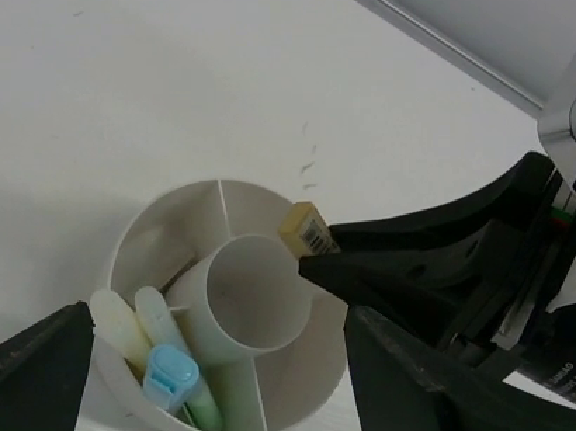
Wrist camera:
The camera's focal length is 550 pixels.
how far from the white divided bowl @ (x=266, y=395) are the gripper tips right now
No need to be exact.

191mm

